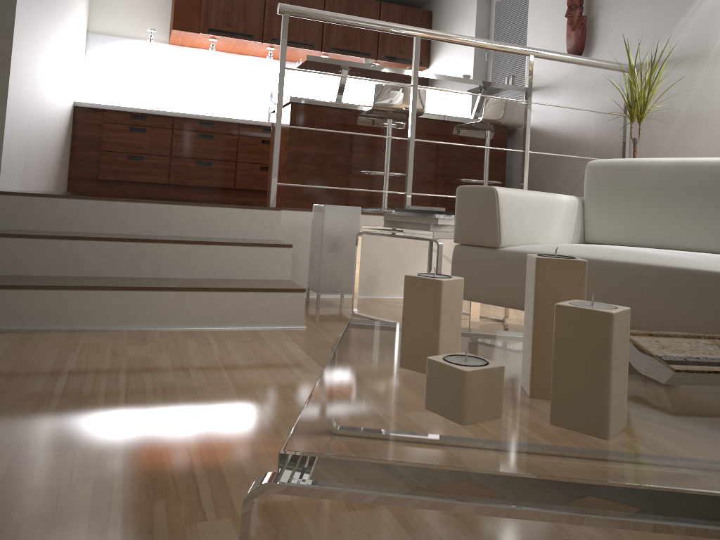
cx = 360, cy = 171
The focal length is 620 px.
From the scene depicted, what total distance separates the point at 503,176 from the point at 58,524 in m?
4.52

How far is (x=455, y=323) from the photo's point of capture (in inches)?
35.6

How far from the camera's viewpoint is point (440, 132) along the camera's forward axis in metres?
4.89

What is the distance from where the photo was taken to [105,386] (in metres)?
1.52

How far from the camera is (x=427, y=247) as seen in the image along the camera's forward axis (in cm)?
340

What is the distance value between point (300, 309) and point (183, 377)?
30.4 inches

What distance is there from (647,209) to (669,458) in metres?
1.83

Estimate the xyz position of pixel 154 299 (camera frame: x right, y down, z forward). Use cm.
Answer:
(-73, 46, 219)

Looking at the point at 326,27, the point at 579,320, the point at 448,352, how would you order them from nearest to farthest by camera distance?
the point at 579,320 < the point at 448,352 < the point at 326,27

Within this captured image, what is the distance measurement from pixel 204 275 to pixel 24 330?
0.67m

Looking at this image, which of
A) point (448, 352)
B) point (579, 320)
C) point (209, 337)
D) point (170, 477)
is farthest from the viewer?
point (209, 337)

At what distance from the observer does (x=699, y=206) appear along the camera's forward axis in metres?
2.16

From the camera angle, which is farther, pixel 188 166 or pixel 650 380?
pixel 188 166

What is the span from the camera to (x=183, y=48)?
6467 millimetres

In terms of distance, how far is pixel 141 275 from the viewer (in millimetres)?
2411

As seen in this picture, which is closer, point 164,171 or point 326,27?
point 164,171

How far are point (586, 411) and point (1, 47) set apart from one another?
2.85m

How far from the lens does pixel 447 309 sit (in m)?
0.89

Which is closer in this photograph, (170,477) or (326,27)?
(170,477)

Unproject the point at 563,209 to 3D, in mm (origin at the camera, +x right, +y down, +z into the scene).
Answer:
(774, 146, 2340)

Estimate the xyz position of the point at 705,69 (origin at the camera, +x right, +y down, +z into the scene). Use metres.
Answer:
(1.94, -0.57, 3.45)

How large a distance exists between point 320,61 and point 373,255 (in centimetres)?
168

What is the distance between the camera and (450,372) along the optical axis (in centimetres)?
70
